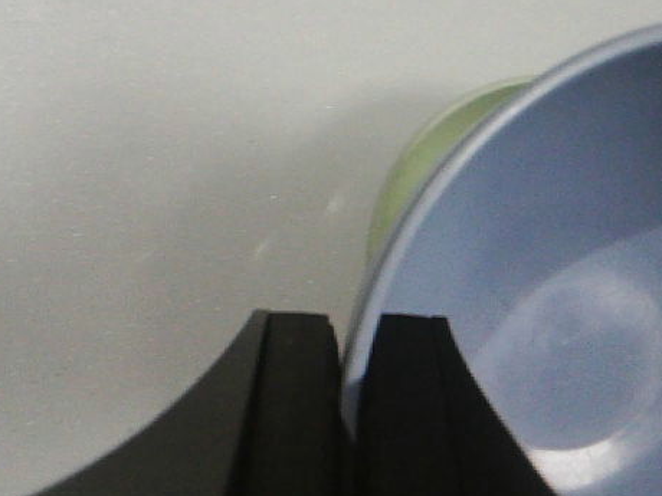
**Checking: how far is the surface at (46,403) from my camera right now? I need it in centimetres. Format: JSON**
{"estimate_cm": 27.4}

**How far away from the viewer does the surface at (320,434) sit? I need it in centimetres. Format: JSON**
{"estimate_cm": 8.7}

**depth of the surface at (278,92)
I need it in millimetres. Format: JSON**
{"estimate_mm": 292}

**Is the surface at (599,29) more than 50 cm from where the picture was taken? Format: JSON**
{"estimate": false}

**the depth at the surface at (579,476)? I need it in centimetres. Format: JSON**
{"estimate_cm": 17.1}

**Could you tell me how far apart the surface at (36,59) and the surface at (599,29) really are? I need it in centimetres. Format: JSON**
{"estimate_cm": 24.5}

